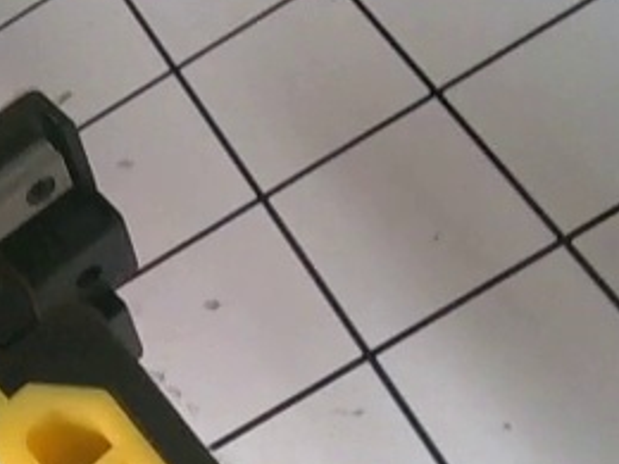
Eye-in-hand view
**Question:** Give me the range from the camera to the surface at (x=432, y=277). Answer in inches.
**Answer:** 17.6

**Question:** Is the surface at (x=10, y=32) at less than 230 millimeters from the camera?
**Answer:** no

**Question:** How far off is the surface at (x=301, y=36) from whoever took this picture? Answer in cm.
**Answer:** 52.1

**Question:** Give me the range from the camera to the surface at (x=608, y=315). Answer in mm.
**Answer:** 427

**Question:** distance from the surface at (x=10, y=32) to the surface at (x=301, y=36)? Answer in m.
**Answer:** 0.178

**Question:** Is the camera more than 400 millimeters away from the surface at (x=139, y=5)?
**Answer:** yes

